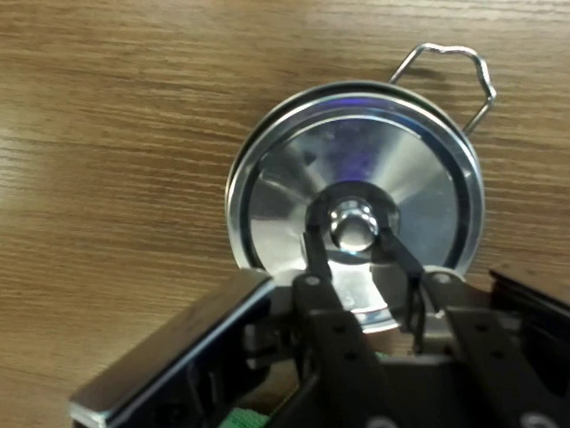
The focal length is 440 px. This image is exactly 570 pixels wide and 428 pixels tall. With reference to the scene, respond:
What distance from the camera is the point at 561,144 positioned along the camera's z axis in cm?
19.6

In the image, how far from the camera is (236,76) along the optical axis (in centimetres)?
20.2

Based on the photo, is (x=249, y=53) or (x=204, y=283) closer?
(x=249, y=53)

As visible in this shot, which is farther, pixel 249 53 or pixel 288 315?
pixel 249 53

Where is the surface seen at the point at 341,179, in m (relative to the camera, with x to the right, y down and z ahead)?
(0.022, -0.013, 0.171)

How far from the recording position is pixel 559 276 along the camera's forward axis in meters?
0.212

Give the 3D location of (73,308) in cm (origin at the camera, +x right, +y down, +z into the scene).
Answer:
(-11.8, 5.3, 24.4)

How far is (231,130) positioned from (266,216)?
0.053m

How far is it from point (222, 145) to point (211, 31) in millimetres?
51

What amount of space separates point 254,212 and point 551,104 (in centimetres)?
13.8

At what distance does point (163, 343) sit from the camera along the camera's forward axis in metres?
0.097

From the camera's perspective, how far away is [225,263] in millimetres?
227

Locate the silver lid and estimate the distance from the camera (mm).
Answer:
(289, 178), 173 mm

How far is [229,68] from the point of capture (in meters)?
0.201

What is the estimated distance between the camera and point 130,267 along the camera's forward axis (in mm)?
234

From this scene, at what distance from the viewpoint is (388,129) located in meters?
0.164

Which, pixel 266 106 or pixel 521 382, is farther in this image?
pixel 266 106

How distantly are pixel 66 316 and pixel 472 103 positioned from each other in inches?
9.41

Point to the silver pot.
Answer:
[312,90]
